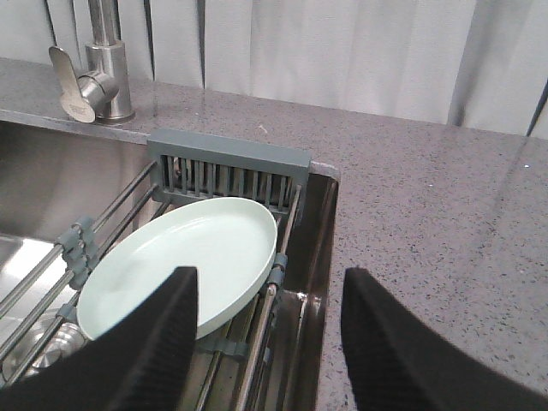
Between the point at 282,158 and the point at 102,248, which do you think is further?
the point at 282,158

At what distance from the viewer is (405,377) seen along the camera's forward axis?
7.4cm

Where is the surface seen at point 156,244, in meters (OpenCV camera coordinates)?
(-0.121, 0.052, 0.434)

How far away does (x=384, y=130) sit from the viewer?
1.901ft

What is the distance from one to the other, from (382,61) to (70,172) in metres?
0.44

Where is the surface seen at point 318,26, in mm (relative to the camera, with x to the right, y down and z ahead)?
(57, -224, 575)

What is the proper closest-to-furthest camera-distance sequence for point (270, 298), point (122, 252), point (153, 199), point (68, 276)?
1. point (270, 298)
2. point (68, 276)
3. point (122, 252)
4. point (153, 199)

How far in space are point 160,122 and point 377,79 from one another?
30.5 cm

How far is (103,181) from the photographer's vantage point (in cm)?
55.3

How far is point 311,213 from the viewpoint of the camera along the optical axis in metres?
0.50

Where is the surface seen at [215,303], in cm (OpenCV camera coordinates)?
(-4.8, 8.8, 33.9)

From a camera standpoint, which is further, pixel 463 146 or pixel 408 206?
pixel 463 146

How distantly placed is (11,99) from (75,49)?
0.495ft

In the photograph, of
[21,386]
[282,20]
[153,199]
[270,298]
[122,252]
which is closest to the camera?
[21,386]

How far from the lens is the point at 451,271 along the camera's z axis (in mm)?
352

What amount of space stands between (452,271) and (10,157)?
1.784 feet

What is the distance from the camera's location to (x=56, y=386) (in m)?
0.06

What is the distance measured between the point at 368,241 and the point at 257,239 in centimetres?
9.9

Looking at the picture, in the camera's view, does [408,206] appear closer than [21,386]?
No

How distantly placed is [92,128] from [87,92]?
6.7 centimetres

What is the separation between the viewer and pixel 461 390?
0.214 feet

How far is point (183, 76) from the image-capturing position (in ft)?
2.14

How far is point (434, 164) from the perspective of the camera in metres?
0.51
